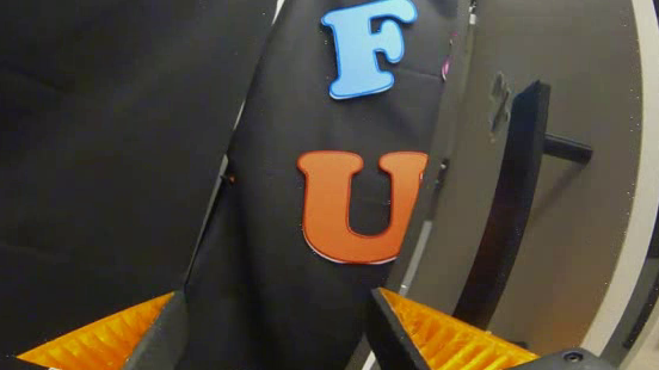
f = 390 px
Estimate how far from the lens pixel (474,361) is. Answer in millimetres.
98 millimetres
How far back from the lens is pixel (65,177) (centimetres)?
58.1 centimetres
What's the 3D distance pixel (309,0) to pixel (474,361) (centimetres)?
116.2 centimetres
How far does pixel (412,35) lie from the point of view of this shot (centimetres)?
94.5 centimetres
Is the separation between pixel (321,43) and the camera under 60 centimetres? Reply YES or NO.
NO
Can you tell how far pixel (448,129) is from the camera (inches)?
13.2 inches
